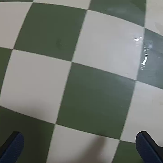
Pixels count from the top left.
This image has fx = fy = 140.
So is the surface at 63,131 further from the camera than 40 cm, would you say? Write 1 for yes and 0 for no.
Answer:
0
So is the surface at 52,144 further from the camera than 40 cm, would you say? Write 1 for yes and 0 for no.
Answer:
0
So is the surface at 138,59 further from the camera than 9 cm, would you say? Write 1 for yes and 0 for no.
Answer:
1
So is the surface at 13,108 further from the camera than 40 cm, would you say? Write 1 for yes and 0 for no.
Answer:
0
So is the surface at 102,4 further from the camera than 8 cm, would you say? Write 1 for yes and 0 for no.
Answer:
1
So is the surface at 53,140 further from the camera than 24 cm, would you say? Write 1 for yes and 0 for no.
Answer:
0
